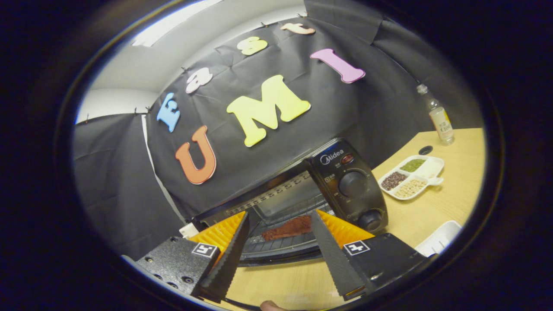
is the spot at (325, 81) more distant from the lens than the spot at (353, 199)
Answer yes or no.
Yes.

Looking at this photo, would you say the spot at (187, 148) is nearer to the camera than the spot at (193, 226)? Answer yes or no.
No.

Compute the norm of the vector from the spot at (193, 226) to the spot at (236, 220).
466mm.

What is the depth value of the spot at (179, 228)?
658mm.

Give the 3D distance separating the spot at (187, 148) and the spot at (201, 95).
396mm.

